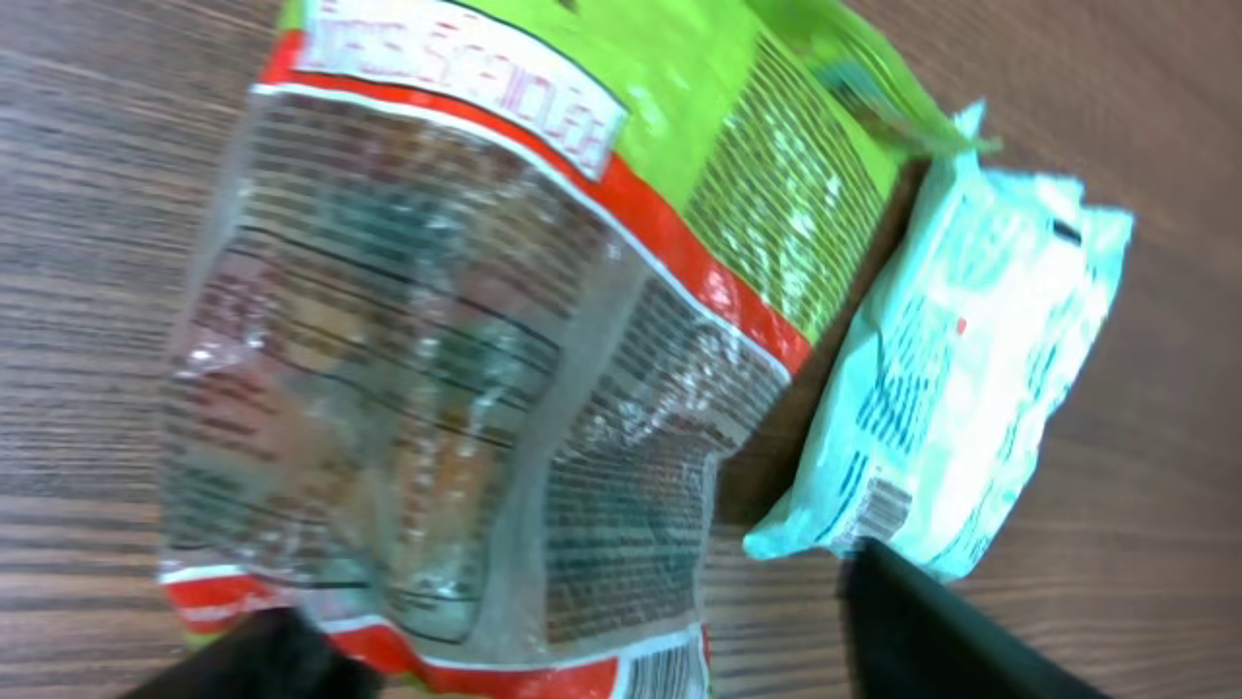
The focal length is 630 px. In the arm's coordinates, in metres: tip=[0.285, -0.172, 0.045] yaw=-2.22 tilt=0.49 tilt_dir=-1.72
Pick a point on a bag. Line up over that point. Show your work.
Bag: pixel (977, 323)
Going straight down, the gripper lands at: (511, 443)
Gap right in the image ≈ 0.120 m
Gap up in the image ≈ 0.024 m
Image right, in the arm's axes = (cos(yaw), sin(yaw)) = (cos(-2.22), sin(-2.22)) = (-0.605, -0.797)
Image up, in the arm's axes = (-sin(yaw), cos(yaw)) = (0.797, -0.605)
Move = gap right × image right + gap up × image up = 0.120 × (-0.605, -0.797) + 0.024 × (0.797, -0.605) = (-0.053, -0.110) m
Target = tip + move = (0.285, -0.172) + (-0.053, -0.110) = (0.232, -0.282) m
Distance to move = √((-0.053)² + (-0.110)²) = 0.122 m
Lined up before the move (within 0.02 m)? 0.122 ≥ 0.02, so no
